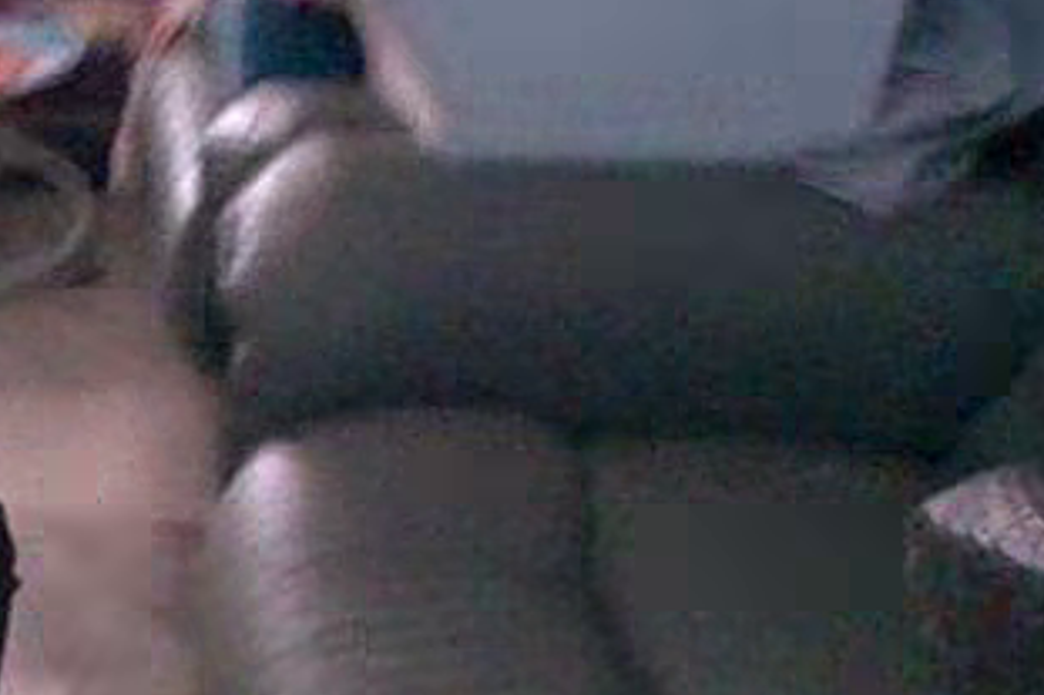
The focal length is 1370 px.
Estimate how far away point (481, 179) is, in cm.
89.8
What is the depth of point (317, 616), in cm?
70.2
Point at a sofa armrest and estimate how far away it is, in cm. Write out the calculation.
Position in the image: (639, 297)
Endpoints: (640, 427), (644, 168)
Size in pixels = √((644 − 640)² + (427 − 168)²) = 259 px
True size ≈ 17.4 cm
Distance = focal length × true size ÷ size in pixels = 1370 × 17.4 ÷ 259 = 92.0 cm
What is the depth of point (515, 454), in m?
0.84
